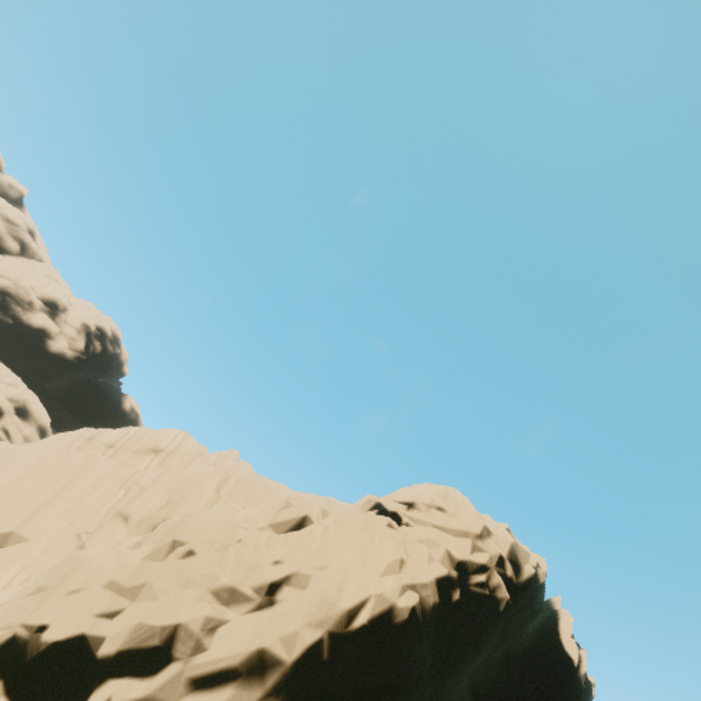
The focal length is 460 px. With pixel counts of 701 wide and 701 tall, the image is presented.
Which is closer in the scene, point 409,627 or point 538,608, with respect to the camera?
point 409,627

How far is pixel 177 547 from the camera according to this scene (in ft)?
46.3

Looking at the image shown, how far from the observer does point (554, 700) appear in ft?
52.5

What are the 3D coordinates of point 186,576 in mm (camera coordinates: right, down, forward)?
(-4873, 6751, 12962)

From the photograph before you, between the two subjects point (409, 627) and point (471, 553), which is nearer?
point (409, 627)

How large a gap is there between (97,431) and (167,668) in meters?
25.9

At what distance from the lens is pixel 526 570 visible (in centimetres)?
1732

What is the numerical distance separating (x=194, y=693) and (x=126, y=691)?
65.7 inches

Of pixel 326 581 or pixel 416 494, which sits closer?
pixel 326 581

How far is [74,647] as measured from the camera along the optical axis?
11321 millimetres

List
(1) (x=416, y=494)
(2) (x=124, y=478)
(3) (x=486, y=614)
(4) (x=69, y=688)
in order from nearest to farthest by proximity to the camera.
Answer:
1. (4) (x=69, y=688)
2. (3) (x=486, y=614)
3. (1) (x=416, y=494)
4. (2) (x=124, y=478)

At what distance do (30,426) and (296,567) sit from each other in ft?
231

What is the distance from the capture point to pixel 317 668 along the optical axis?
11146mm

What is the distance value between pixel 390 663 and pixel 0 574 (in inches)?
608

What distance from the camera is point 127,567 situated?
43.6 ft

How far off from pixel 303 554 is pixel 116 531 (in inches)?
483

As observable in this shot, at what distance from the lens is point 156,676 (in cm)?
1078

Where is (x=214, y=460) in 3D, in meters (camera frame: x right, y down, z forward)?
(-9.71, 8.04, 31.96)

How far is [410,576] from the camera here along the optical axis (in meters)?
13.1

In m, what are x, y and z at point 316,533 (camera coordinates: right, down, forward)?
(-1.20, 6.45, 15.42)

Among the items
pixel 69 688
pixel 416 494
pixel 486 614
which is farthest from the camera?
pixel 416 494

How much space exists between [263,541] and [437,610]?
19.8ft

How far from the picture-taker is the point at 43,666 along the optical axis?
36.8ft
